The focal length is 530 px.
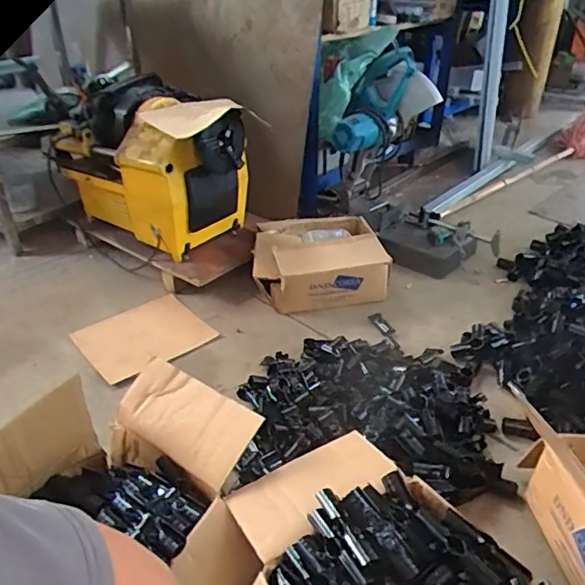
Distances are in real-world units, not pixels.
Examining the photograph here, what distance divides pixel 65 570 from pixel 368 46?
1.89 metres

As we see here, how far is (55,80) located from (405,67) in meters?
1.62

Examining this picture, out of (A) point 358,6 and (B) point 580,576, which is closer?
(B) point 580,576

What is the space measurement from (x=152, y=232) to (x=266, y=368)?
0.60 m

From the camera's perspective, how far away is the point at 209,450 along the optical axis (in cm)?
85.5

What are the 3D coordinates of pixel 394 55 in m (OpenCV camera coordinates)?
(0.295, -0.687, 1.533)

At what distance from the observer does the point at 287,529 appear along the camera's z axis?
76.0 centimetres

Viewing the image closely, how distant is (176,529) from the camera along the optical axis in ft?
2.51

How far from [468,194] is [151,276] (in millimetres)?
1250

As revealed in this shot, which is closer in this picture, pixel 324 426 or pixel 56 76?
pixel 324 426

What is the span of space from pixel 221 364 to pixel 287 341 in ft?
0.58

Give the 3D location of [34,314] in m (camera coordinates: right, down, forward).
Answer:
(-0.744, 0.064, 1.523)

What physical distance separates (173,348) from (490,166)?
1.58m

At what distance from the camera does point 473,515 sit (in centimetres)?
94.7

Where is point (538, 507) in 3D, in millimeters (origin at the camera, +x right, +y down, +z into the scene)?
(416, 363, 895)

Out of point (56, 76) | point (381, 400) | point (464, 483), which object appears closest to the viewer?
point (464, 483)

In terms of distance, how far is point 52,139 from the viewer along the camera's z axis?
1.80 metres

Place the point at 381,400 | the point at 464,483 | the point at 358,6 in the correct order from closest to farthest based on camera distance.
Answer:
the point at 464,483, the point at 381,400, the point at 358,6

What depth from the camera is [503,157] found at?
227.2cm

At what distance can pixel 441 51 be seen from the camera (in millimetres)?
2606

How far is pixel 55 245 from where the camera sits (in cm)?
185.5

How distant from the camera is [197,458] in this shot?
85.4 centimetres
